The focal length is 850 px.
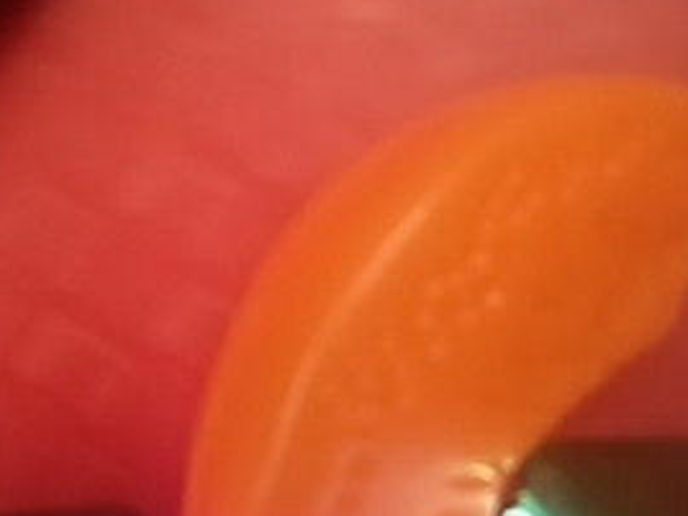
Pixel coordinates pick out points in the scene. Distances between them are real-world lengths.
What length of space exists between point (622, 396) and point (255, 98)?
3.8 cm

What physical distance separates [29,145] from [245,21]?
0.065ft

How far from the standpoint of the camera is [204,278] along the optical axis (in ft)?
0.22

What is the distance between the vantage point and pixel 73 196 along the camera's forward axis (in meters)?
0.07

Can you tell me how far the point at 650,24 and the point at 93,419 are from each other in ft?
0.18

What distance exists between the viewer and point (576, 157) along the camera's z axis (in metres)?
0.06

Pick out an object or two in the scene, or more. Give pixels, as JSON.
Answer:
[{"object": "crescent toy", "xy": [422, 432]}]

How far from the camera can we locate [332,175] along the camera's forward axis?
0.07m

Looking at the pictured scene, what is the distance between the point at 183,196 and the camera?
2.66 inches

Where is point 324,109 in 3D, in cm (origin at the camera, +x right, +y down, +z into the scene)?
(-0.2, -1.2, 6.7)

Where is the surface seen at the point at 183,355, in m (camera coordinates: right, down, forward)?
(-0.013, 0.008, 0.068)

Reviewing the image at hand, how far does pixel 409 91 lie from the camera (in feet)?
0.22

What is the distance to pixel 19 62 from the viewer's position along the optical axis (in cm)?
6.7

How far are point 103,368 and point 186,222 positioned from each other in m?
0.01

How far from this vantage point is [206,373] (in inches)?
2.67
